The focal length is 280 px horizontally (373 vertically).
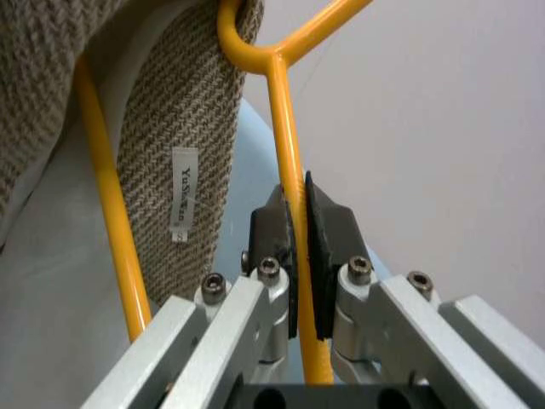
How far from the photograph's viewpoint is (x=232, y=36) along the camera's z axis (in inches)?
5.64

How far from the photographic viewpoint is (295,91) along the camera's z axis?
0.65 meters

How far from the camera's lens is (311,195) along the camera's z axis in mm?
124

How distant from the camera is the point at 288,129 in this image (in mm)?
132

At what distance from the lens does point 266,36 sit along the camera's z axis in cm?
65.6

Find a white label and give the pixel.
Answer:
(184,192)

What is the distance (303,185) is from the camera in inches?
5.22

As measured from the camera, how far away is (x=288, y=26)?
2.104 ft

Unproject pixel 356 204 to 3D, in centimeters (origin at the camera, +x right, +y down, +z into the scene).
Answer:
(19.6, -0.3, 63.0)

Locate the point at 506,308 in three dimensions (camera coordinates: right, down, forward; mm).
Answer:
(491, 161, 566)

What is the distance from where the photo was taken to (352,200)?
63.1cm
